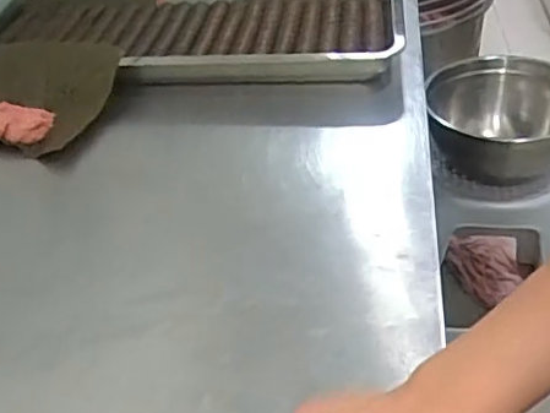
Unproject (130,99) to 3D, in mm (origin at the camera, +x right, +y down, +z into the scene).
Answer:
(-177, -130, 824)

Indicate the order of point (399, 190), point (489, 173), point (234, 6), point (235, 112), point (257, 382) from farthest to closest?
point (489, 173) → point (234, 6) → point (235, 112) → point (399, 190) → point (257, 382)

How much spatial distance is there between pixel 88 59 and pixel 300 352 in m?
0.48

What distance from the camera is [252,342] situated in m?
0.54

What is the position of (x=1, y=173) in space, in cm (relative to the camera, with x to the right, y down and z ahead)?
(-29.6, -3.6, 72.5)

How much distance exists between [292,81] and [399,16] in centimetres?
16.5

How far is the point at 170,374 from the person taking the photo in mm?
525

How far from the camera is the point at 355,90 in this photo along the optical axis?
821mm

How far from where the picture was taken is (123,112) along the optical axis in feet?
2.67

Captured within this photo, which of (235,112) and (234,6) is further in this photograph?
(234,6)

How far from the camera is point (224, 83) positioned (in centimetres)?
82.0

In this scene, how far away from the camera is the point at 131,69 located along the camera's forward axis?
0.82m

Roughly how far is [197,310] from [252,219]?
0.12 meters

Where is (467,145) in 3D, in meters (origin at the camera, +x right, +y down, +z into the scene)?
(0.309, -0.099, 1.114)

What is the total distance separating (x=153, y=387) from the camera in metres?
0.52

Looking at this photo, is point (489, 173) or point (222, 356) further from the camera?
point (489, 173)

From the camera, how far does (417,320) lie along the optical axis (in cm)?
54.4

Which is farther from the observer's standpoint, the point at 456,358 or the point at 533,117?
the point at 533,117

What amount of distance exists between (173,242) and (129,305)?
0.263 ft

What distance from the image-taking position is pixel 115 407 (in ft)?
1.67

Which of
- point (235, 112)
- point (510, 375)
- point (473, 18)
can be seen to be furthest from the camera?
point (473, 18)

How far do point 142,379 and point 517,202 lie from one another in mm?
848

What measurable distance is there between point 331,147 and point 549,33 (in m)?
1.74
